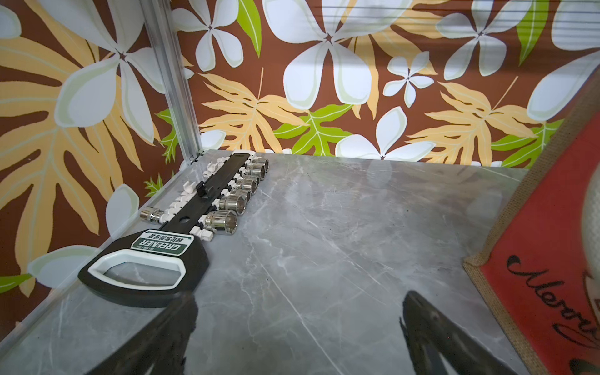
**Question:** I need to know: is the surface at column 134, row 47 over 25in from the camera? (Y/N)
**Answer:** N

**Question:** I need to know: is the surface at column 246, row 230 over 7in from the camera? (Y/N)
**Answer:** Y

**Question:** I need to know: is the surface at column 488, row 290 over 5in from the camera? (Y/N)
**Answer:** Y

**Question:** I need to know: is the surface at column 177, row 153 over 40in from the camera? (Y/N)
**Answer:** N

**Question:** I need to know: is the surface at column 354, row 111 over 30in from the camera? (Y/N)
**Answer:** N

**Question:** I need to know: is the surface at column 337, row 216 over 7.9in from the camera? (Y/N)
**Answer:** Y

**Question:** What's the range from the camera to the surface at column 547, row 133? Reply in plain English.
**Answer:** Maybe 18.0in.

